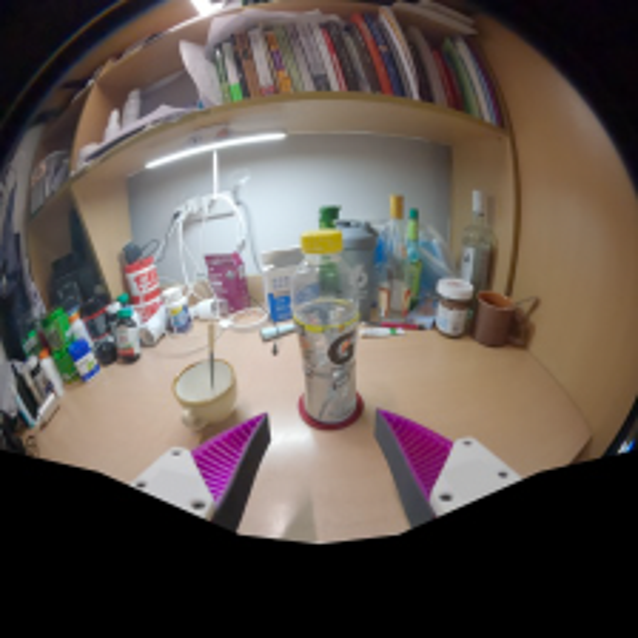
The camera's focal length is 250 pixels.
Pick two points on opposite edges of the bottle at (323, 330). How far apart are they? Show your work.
Actual size: about 5.7 cm
Edges: (297, 332), (354, 328)
Size in pixels = sqrt((354 - 297)^2 + (332 - 328)^2) = 57 px
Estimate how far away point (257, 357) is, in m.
0.467
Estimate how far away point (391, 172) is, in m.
0.689
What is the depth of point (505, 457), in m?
0.215
